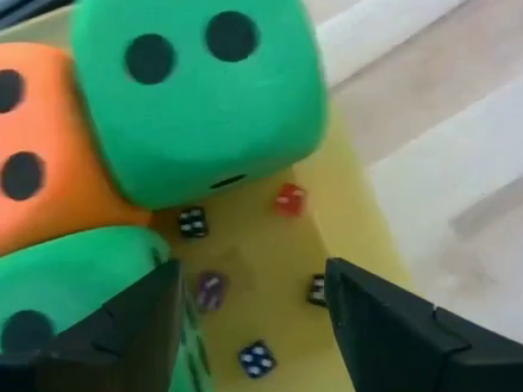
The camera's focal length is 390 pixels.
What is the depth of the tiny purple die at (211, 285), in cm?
19.0
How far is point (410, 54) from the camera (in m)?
0.217
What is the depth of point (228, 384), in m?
0.182
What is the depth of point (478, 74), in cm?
20.9
